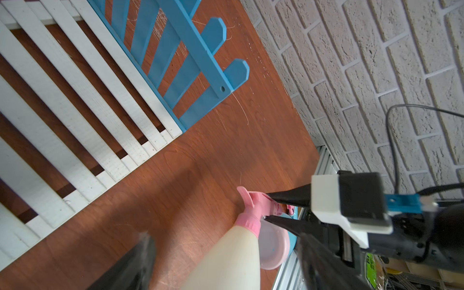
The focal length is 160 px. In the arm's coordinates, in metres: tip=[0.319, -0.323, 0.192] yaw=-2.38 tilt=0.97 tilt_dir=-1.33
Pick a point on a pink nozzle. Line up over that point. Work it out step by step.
Pink nozzle: at (260, 204)
Where the gripper would land: (154, 222)
Gap right in the image: about 0.113 m
Gap up in the image: about 0.022 m
Image right, in the arm's axes = (cos(yaw), sin(yaw)) = (cos(-2.38), sin(-2.38)) = (-0.724, -0.690)
Image up, in the arm's axes = (-sin(yaw), cos(yaw)) = (0.690, -0.724)
Move = gap right * image right + gap up * image up = 0.113 * (-0.724, -0.690) + 0.022 * (0.690, -0.724) = (-0.067, -0.094) m
Goal = tip + move = (0.319, -0.323) + (-0.067, -0.094) = (0.252, -0.417) m
Length of the move = sqrt((-0.067)^2 + (-0.094)^2) = 0.115 m
Lined up before the move (within 0.02 m)? 0.115 >= 0.02, so no
